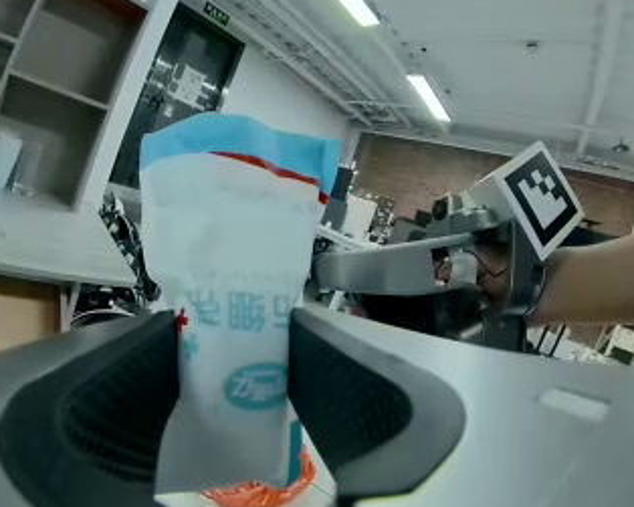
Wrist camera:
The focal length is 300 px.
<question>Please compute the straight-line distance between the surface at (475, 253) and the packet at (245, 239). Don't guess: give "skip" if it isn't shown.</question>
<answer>6.8 in</answer>
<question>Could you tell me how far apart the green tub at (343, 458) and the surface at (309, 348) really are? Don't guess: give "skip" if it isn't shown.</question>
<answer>skip</answer>
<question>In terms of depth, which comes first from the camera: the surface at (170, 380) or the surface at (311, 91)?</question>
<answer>the surface at (170, 380)</answer>
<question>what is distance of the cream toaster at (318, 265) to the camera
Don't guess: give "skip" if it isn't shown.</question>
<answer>skip</answer>
